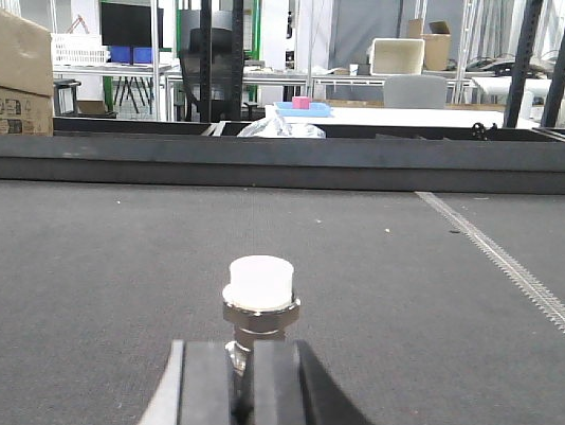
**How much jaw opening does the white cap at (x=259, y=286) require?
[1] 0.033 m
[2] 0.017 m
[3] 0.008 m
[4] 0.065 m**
[1] 0.033 m

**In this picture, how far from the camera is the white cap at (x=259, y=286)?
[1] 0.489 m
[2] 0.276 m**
[2] 0.276 m

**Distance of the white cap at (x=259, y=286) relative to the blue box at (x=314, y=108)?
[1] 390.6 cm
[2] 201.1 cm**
[2] 201.1 cm

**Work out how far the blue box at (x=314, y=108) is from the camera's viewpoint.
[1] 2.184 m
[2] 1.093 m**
[1] 2.184 m

